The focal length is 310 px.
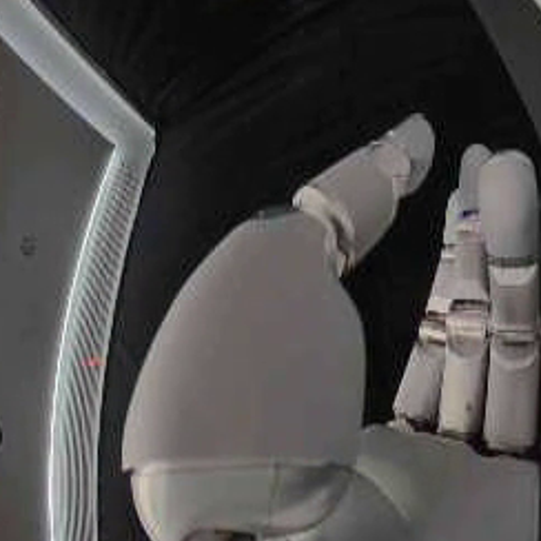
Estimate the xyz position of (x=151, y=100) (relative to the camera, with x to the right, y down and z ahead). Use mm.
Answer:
(-844, -865, 1901)

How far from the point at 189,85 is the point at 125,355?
1.265 meters

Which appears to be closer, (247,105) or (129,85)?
(247,105)

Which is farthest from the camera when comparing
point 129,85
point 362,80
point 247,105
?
point 129,85

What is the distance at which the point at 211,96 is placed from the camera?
165.5 centimetres

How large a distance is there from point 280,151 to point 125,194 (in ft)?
4.022

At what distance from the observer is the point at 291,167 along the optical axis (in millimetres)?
1027

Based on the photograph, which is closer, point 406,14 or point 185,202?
point 406,14

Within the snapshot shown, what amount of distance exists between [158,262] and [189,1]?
40.10 inches

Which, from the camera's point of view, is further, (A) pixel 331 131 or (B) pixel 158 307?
(B) pixel 158 307

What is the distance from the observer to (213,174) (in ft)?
4.476

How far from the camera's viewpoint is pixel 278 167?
107.6 cm

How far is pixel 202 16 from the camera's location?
134.7 cm

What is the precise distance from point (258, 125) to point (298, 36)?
0.410 metres

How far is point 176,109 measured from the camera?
193.6 cm

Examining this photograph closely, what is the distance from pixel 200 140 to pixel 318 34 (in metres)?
0.736

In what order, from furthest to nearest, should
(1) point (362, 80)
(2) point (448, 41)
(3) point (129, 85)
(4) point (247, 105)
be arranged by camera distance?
(3) point (129, 85)
(4) point (247, 105)
(1) point (362, 80)
(2) point (448, 41)

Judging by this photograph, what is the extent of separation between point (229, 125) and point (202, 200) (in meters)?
0.315

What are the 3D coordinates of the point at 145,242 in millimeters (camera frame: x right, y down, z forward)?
(-709, -115, 1682)

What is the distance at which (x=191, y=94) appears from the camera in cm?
179.6

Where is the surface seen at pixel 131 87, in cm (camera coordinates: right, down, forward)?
(-96.2, -90.2, 180.8)

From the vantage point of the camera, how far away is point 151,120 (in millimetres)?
2028

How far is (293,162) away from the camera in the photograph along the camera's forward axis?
1.026m
